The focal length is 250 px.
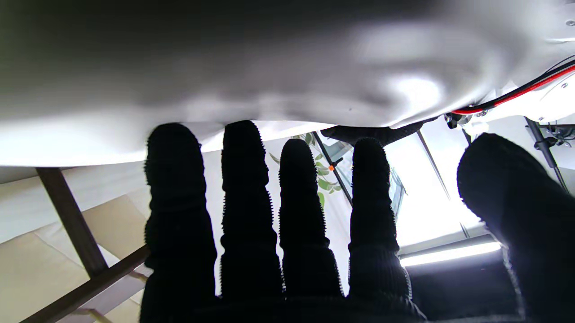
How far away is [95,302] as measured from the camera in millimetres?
211

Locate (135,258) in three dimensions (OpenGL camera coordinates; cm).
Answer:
(-15.9, -10.0, -24.6)

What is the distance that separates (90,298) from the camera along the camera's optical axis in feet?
0.673

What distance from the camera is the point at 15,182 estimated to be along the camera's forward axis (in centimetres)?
32.6

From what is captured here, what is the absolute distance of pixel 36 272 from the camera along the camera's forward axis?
31.9 cm

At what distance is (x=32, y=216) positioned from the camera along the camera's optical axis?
1.089 feet

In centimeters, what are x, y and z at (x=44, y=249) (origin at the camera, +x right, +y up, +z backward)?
(-34.4, -12.4, -33.3)

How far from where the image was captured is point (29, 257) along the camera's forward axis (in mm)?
317

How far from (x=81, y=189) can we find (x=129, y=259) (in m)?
0.234

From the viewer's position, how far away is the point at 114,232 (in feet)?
1.320

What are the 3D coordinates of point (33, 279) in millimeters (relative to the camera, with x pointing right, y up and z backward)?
(-341, -157, -315)

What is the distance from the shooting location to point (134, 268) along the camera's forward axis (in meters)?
0.240

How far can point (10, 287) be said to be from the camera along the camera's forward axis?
11.69 inches
